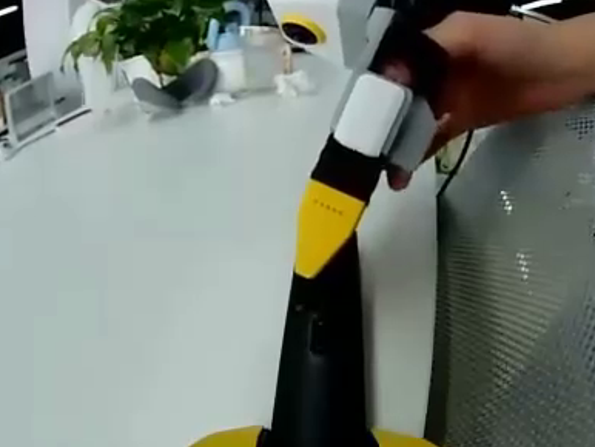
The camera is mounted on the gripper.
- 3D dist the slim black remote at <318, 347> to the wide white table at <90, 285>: 0.167 m
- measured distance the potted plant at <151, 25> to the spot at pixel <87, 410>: 0.641 m
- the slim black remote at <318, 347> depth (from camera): 0.127 m
